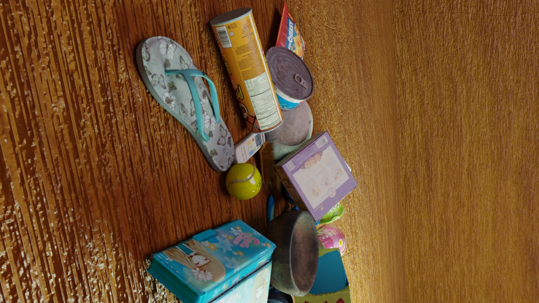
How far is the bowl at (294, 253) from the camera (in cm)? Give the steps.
Edges: (287, 211), (298, 296)
True size across the line of sight ≈ 16.8 cm
Size in pixels = sqrt((298 - 287)^2 + (296 - 211)^2) = 86 px
Focal length ≈ 390 px
Depth = focal length * true size / size in pixels = 390 * 16.8 / 86 = 76.2 cm
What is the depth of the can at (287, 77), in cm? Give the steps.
Edges: (277, 46), (295, 107)
True size across the line of sight ≈ 13.5 cm
Size in pixels = sqrt((295 - 277)^2 + (107 - 46)^2) = 64 px
Depth = focal length * true size / size in pixels = 390 * 13.5 / 64 = 82.3 cm
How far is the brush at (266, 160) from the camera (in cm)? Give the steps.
Edges: (265, 140), (270, 185)
True size across the line of sight ≈ 9.4 cm
Size in pixels = sqrt((270 - 265)^2 + (185 - 140)^2) = 45 px
Depth = focal length * true size / size in pixels = 390 * 9.4 / 45 = 81.5 cm
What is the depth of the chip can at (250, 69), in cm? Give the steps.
Edges: (229, 11), (264, 132)
True size across the line of sight ≈ 23.0 cm
Size in pixels = sqrt((264 - 229)^2 + (132 - 11)^2) = 126 px
Depth = focal length * true size / size in pixels = 390 * 23.0 / 126 = 71.2 cm
